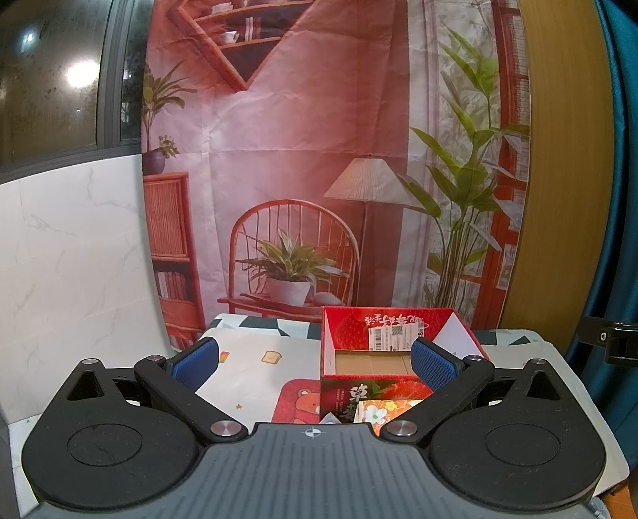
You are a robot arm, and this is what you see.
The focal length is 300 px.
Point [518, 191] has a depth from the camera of 69cm.
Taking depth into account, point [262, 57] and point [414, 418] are 87cm apart.
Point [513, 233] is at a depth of 74cm.
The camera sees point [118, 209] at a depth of 95cm.
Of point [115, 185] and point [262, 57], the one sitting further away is point [115, 185].
